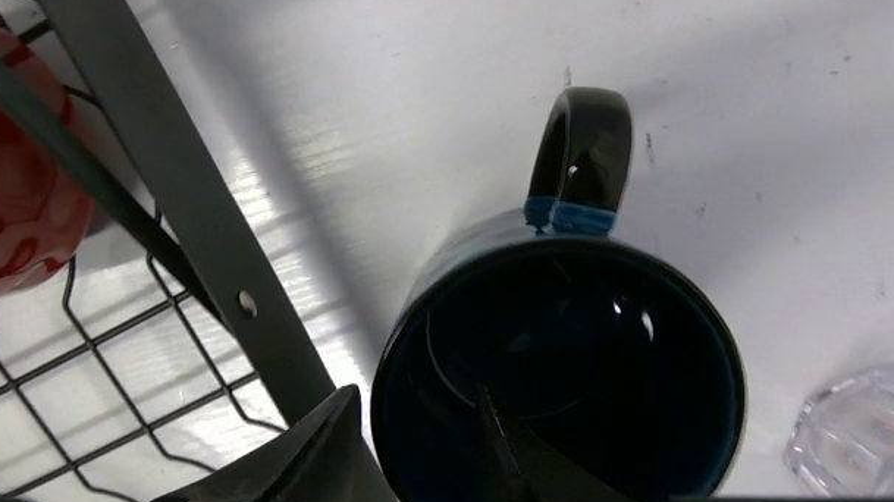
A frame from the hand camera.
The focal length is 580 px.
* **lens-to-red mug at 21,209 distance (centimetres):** 15.9
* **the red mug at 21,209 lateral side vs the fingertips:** left
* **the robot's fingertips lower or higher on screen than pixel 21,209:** lower
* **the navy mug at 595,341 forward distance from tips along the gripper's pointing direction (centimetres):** 5.0
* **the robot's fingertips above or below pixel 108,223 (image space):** below
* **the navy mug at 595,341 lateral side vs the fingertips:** right
